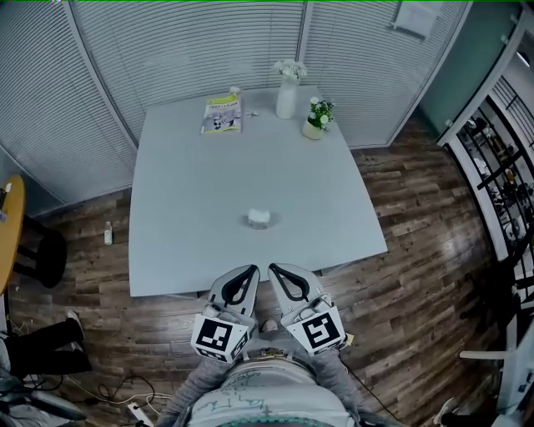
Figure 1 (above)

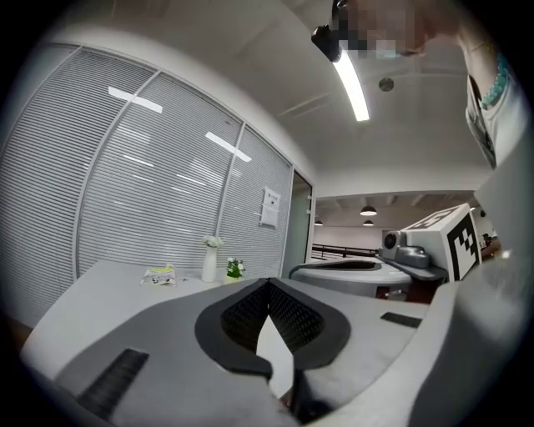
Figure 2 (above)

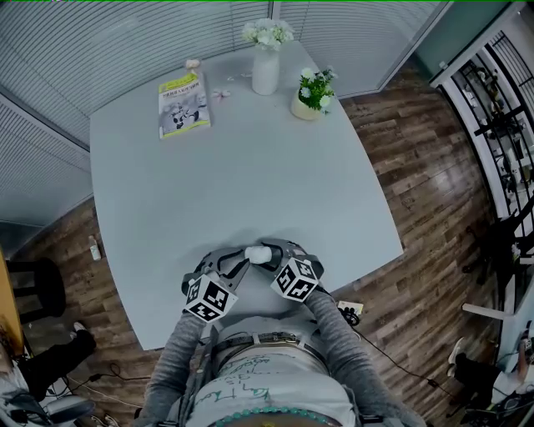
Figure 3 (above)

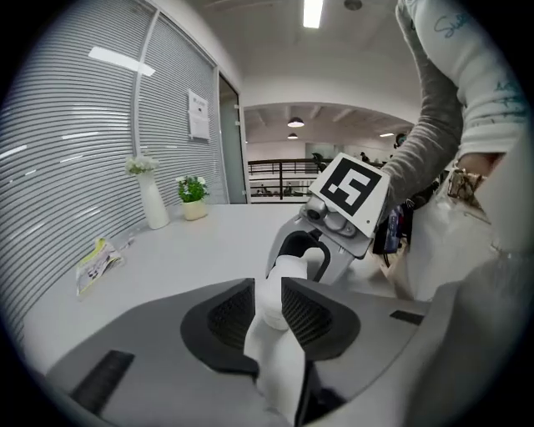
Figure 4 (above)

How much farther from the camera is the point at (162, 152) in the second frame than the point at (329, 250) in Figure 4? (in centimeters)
61.5

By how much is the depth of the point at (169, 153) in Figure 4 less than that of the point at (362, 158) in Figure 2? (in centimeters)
154.1

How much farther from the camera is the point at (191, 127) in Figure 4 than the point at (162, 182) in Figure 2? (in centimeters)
13.5

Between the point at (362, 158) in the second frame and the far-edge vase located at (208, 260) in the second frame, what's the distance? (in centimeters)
334.2

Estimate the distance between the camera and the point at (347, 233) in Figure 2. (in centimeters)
473.2

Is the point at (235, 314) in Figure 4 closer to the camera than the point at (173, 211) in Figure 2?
yes

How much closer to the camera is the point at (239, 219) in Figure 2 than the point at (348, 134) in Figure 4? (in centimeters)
260.1

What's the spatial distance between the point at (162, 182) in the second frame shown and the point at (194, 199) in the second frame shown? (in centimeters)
29.4

